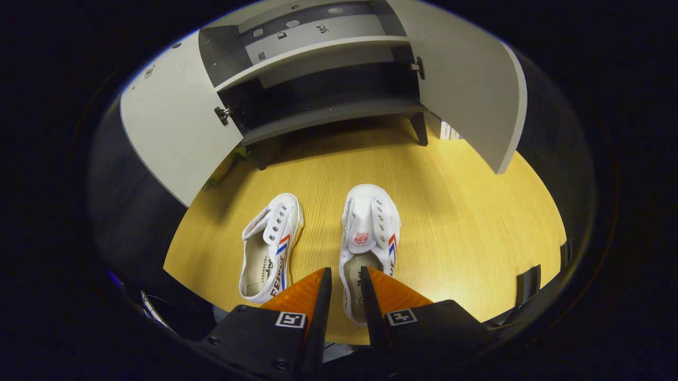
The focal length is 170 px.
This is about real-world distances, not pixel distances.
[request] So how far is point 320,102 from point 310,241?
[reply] approximately 42.3 centimetres
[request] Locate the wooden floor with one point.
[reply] 466,211
